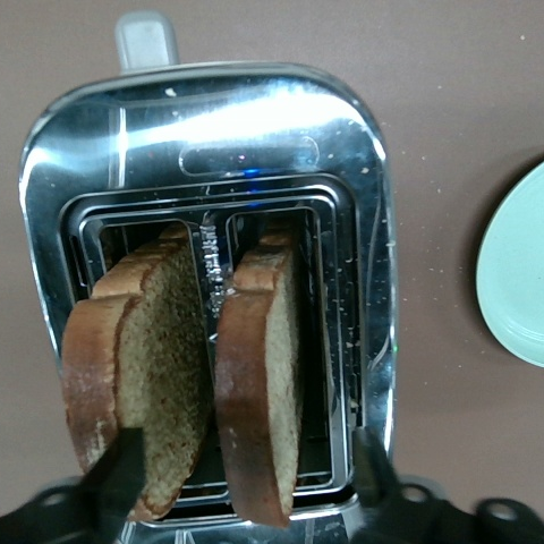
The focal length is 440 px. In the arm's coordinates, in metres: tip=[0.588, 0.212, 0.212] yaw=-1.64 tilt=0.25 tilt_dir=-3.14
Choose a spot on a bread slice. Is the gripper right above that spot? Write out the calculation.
Bread slice: at (135, 371)
Where the gripper would land: (249, 442)
Gap right in the picture ≈ -0.042 m
Gap up in the picture ≈ 0.027 m
Picture right, in the arm's axes = (cos(yaw), sin(yaw)) = (cos(-1.64), sin(-1.64)) = (-0.069, -0.998)
Picture up, in the arm's axes = (-sin(yaw), cos(yaw)) = (0.998, -0.069)
Move = gap right · picture right + gap up · picture up = -0.042 · (-0.069, -0.998) + 0.027 · (0.998, -0.069) = (0.030, 0.040) m
Goal = tip + move = (0.588, 0.212) + (0.030, 0.040) = (0.618, 0.252) m
Distance to move = √(0.030² + 0.040²) = 0.050 m
Lined up (within 0.02 m)? 0.050 ≥ 0.02, so no
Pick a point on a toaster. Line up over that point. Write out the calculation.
Toaster: at (219, 147)
Where the gripper would land: (249, 442)
Gap right in the picture ≈ -0.009 m
Gap up in the picture ≈ 0.105 m
Picture right, in the arm's axes = (cos(yaw), sin(yaw)) = (cos(-1.64), sin(-1.64)) = (-0.069, -0.998)
Picture up, in the arm's axes = (-sin(yaw), cos(yaw)) = (0.998, -0.069)
Move = gap right · picture right + gap up · picture up = -0.009 · (-0.069, -0.998) + 0.105 · (0.998, -0.069) = (0.105, 0.002) m
Goal = tip + move = (0.588, 0.212) + (0.105, 0.002) = (0.693, 0.214) m
Distance to move = √(0.105² + 0.002²) = 0.105 m
Lined up already (within 0.02 m)? 0.105 ≥ 0.02, so no
